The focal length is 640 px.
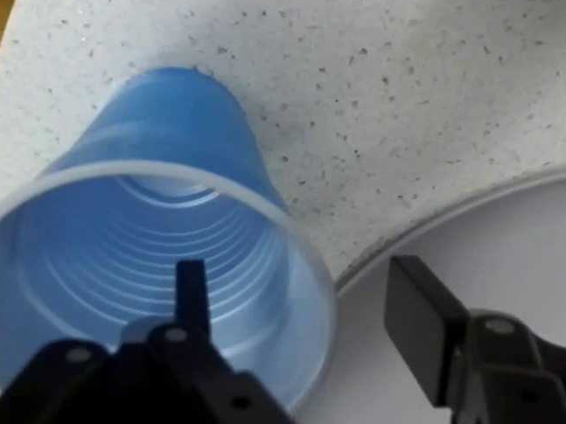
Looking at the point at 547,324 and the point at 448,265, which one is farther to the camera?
the point at 547,324

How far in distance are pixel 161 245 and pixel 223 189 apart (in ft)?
0.37

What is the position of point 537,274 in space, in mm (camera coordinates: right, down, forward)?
(110, 28, 300)

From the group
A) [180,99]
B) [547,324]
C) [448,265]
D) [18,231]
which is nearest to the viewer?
[18,231]

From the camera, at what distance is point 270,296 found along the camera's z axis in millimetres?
192

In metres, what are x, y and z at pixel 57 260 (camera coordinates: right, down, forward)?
(-0.071, 0.015, 0.194)

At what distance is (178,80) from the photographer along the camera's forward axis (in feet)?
0.71

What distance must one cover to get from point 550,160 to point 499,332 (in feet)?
0.55

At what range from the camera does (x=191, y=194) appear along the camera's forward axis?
0.26 meters

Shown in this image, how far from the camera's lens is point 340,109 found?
0.25 metres

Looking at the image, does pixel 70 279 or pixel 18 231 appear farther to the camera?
pixel 70 279

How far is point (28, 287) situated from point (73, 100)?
90mm

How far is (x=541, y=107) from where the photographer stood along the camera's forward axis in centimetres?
26.2

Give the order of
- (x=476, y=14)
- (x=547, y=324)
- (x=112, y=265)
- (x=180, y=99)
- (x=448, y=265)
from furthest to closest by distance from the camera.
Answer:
(x=547, y=324)
(x=448, y=265)
(x=476, y=14)
(x=112, y=265)
(x=180, y=99)

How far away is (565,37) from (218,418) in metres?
0.21

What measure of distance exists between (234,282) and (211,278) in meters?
0.01

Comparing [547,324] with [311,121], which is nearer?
[311,121]

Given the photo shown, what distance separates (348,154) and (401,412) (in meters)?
0.15

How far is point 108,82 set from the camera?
236 millimetres

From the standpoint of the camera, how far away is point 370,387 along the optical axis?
328 mm

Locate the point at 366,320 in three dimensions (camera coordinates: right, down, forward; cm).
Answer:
(3.7, 5.0, 30.1)

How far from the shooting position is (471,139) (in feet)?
0.87

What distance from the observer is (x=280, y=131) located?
0.26m
